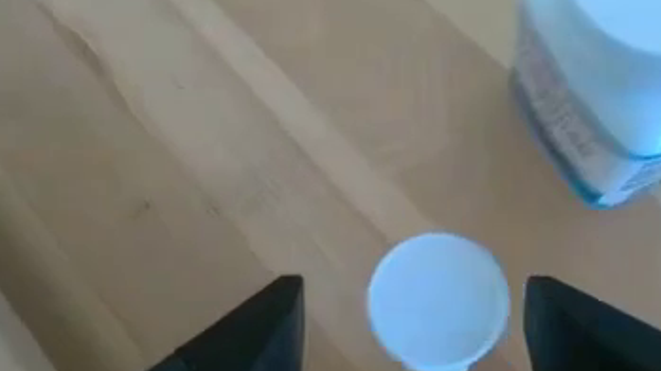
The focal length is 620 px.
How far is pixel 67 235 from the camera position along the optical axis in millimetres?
211

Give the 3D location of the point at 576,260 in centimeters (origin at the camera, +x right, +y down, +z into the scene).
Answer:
(6.9, 2.1, 16.8)

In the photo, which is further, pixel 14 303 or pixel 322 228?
pixel 14 303

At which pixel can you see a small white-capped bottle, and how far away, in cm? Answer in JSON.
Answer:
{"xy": [438, 303], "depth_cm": 11.2}

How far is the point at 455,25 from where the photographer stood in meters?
0.194

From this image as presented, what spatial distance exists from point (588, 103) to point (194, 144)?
0.426 feet

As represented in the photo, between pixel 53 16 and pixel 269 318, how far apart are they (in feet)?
0.632

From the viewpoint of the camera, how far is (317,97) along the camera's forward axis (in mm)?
200

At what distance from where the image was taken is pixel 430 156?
186 millimetres

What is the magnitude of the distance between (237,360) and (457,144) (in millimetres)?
124

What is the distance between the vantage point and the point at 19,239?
0.706 ft

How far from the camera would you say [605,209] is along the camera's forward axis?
168 mm

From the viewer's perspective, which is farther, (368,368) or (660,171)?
(368,368)

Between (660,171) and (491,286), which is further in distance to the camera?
(660,171)

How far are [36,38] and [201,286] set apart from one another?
11.9cm

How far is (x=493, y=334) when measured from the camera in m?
0.109

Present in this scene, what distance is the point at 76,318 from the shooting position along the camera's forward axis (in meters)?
0.202

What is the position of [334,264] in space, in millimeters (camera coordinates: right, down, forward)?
(1, 24, 185)
